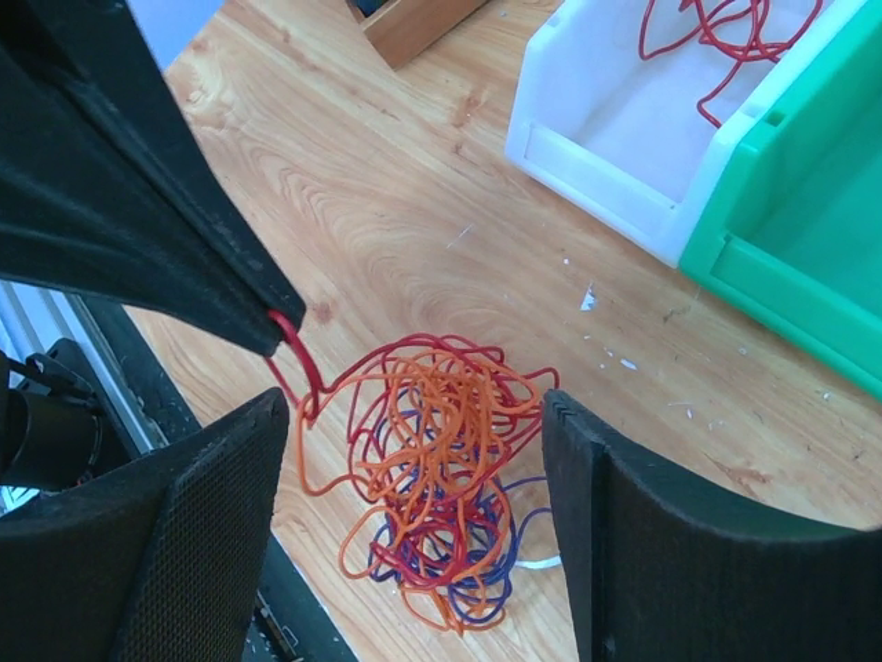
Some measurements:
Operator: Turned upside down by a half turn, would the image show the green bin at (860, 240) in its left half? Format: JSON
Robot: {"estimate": "yes"}
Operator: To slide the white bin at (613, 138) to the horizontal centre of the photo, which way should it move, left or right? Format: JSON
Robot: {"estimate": "left"}
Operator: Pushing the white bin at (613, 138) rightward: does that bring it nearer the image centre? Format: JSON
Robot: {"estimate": "no"}
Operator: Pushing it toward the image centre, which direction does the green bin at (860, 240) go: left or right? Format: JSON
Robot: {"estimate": "left"}
